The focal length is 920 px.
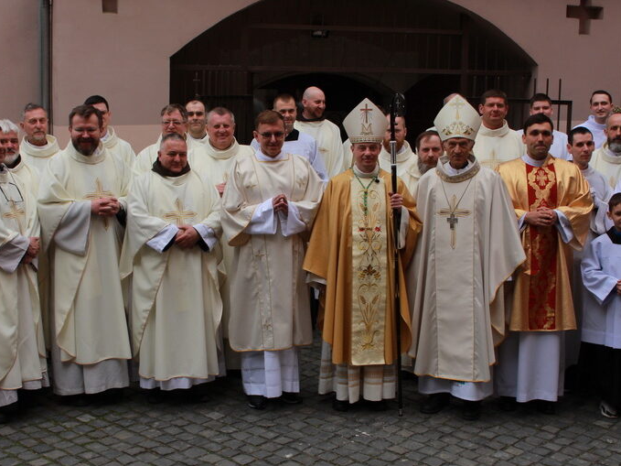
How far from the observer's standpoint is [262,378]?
609 cm

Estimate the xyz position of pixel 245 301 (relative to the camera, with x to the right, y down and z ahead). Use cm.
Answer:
(-43, 45, 608)

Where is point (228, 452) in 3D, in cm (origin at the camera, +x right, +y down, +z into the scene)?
(-47, 125, 523)

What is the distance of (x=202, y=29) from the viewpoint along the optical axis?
407 inches

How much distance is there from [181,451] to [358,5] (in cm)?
820

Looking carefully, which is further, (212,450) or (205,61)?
(205,61)

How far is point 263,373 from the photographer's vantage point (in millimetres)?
6082

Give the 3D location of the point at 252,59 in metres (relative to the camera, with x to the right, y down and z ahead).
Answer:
(-0.76, -2.27, 12.00)

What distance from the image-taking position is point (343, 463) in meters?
5.09

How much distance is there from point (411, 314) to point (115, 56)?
550cm

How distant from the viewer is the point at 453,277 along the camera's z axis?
5.89 m

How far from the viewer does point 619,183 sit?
6.86 meters

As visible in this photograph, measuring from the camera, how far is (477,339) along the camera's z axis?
19.1 feet

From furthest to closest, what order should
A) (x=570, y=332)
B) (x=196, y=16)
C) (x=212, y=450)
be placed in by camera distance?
(x=196, y=16)
(x=570, y=332)
(x=212, y=450)

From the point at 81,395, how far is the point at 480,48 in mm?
7534

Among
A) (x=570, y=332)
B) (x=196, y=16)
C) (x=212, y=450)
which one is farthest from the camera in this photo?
(x=196, y=16)

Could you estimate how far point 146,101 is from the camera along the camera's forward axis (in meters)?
10.2

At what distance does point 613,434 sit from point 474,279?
1.25 m

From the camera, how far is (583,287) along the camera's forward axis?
6.16 m

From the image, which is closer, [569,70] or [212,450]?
[212,450]

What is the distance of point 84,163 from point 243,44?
15.9 feet

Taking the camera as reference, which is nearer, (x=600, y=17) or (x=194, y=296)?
(x=194, y=296)

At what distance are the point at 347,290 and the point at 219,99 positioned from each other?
5327 millimetres
